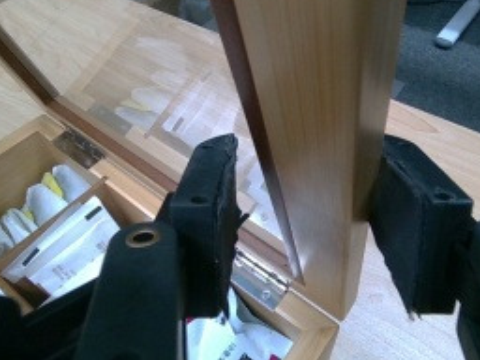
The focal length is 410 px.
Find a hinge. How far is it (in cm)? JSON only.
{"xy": [257, 280], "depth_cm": 19.2}
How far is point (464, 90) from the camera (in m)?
1.390
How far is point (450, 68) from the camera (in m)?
1.475
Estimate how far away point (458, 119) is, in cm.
129.9
